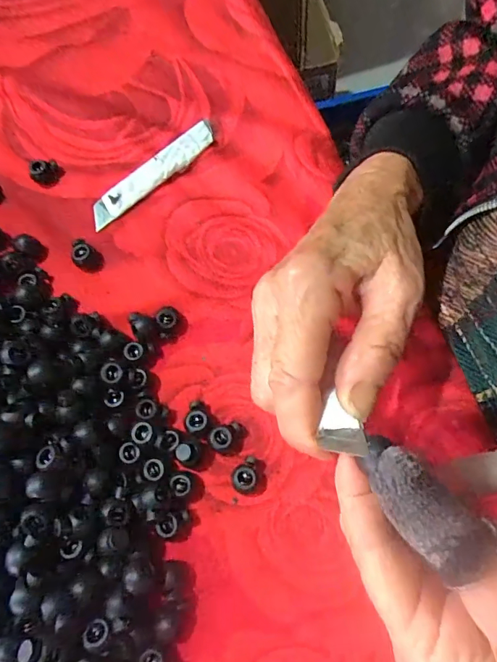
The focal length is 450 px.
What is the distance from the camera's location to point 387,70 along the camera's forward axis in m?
0.999

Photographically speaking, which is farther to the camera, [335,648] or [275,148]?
[275,148]

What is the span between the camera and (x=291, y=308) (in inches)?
6.80

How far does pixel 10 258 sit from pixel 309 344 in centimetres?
20.7

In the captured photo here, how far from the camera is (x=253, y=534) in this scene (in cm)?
23.6

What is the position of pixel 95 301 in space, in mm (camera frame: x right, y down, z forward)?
(-95, -18, 276)

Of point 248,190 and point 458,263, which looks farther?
point 248,190

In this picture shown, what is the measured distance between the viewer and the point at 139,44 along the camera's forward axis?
0.338 meters

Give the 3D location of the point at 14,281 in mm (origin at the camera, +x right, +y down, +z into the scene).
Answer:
(-142, -30, 270)

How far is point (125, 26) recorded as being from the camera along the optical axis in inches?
13.91

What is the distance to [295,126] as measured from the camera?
31.2 cm

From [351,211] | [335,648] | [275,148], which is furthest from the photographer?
[275,148]

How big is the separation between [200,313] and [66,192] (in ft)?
0.424

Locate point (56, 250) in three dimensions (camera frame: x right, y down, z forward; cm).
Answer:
(-12.5, -5.2, 29.0)

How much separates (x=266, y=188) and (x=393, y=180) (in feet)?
0.336

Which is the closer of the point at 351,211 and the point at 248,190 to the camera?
the point at 351,211

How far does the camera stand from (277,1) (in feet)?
2.463

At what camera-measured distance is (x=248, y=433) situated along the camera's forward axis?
0.254 meters

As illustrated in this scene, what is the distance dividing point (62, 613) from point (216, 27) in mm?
391

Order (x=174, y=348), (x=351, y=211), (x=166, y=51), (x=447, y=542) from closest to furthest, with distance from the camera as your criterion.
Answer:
(x=447, y=542)
(x=351, y=211)
(x=174, y=348)
(x=166, y=51)

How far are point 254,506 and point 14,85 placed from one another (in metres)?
0.334

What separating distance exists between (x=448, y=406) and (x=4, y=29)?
1.409ft

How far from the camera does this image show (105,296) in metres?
0.277
